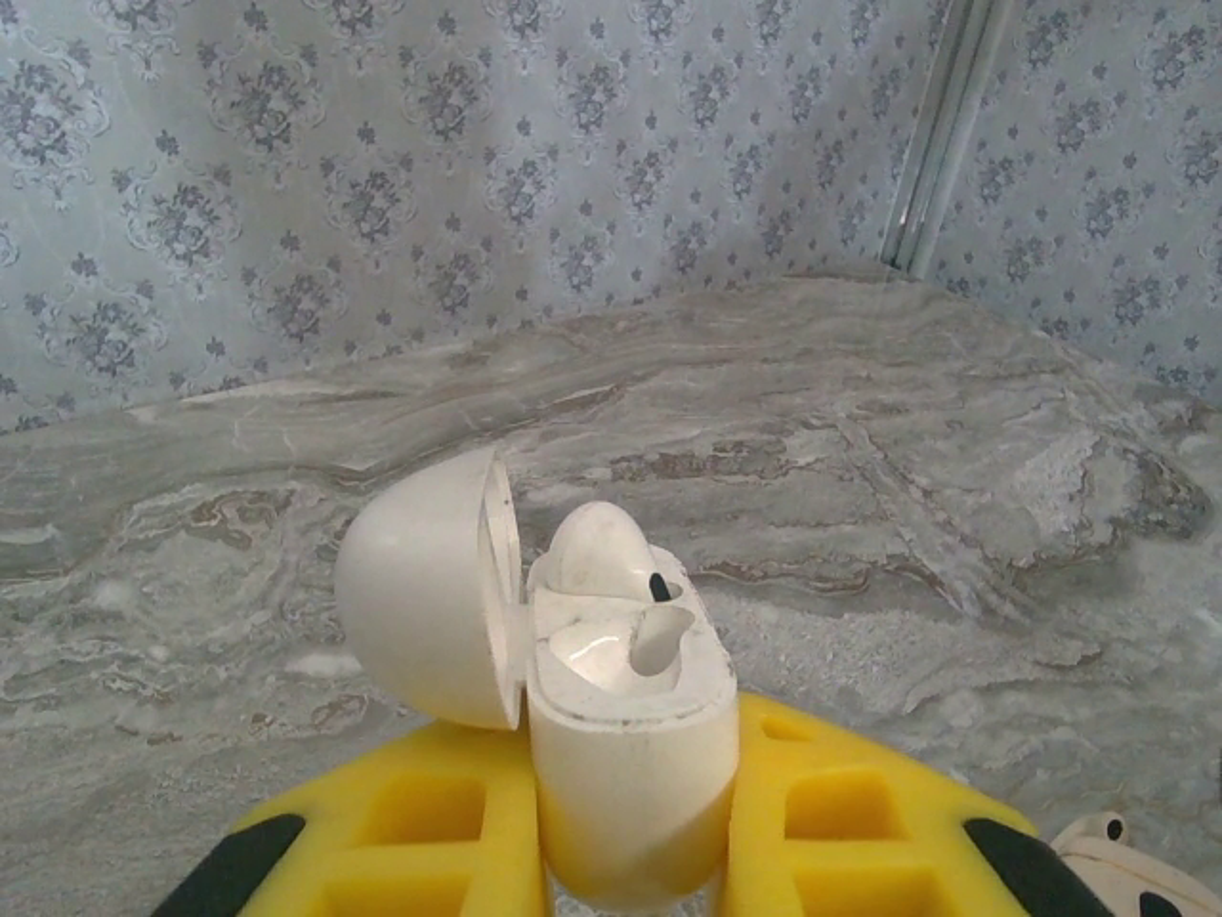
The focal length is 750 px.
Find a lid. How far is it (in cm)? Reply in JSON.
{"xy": [430, 554], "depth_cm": 6.8}
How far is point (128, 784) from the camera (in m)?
0.265
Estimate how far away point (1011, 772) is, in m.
0.300
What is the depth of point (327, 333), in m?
0.539
